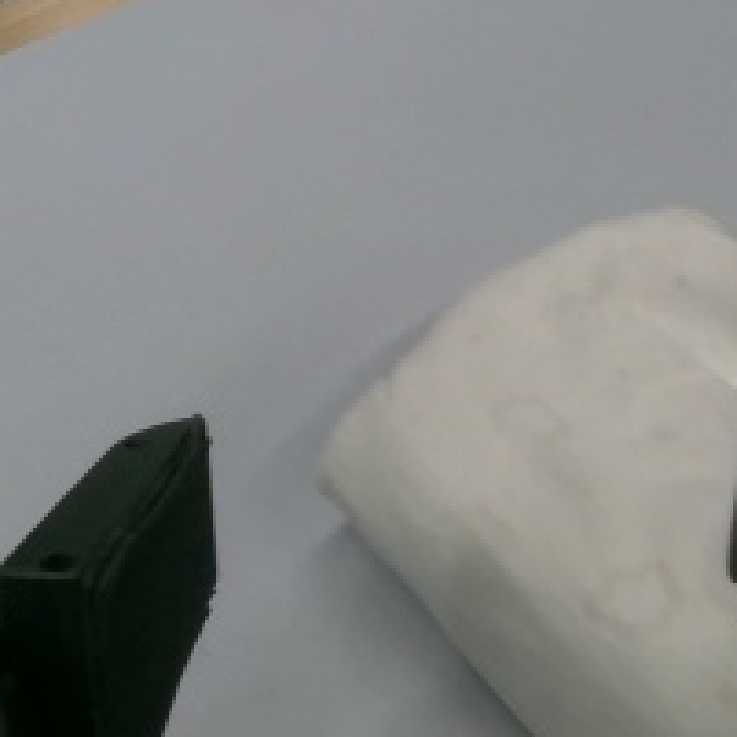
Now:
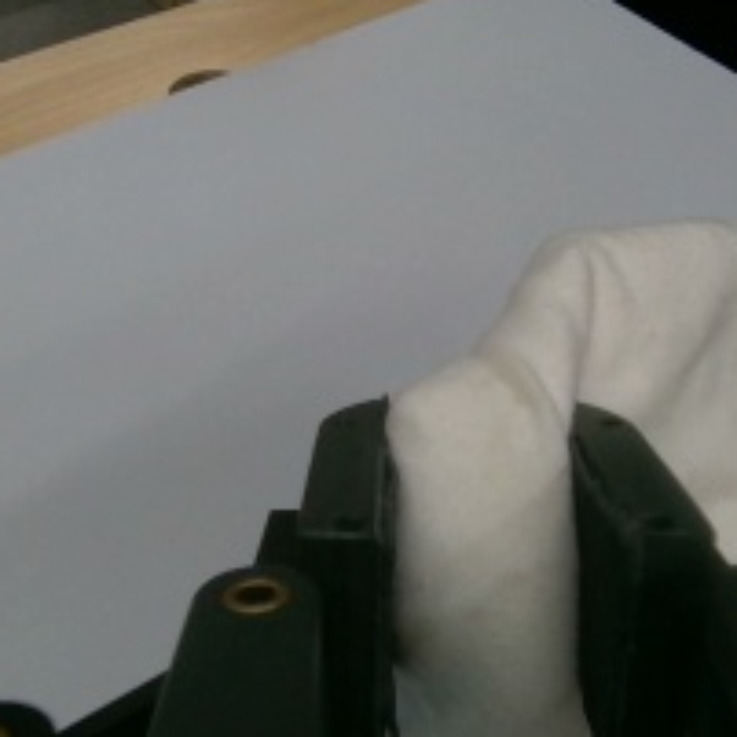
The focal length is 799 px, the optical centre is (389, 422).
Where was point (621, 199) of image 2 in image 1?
[651, 27]
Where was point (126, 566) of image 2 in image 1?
[76, 394]
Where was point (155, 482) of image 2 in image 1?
[115, 318]
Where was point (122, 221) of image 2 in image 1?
[111, 98]
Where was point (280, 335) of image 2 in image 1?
[258, 181]
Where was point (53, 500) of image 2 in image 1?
[12, 339]
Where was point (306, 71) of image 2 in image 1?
out of view
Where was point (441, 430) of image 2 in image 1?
moved
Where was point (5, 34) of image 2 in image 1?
hidden
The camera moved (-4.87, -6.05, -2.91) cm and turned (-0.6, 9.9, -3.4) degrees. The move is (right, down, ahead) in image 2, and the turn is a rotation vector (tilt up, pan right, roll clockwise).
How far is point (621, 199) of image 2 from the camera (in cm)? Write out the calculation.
In image 1: (651, 27)
Lens distortion: small
Without the rotation = (651, 27) rotated by (0.6, -9.9, 3.4) degrees = (528, 45)
Disparity in y = 45 - 199 = -154 px
Pixels from centre = 45 - 422 = -377 px
Depth = (focal length · move down - pixels from centre · move ahead) / disparity = (799 · (-6.05) - (-377) · (-2.91)) / (-154) = (-4833.95 - 1097.07) / (-154) = -5931.02 / (-154) = 38.5 cm
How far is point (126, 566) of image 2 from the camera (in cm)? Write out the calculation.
In image 1: (76, 394)
Lens distortion: small
Without the rotation = (76, 394) rotated by (0.6, -9.9, 3.4) degrees = (-94, 358)
Disparity in x = -94 - 126 = -220 px
Pixels from centre = -94 - 389 = -483 px
Depth = (focal length · move right - pixels from centre · move ahead) / disparity = (799 · (-4.87) - (-483) · (-2.91)) / (-220) = (-3891.13 - 1405.53) / (-220) = -5296.66 / (-220) = 24.1 cm
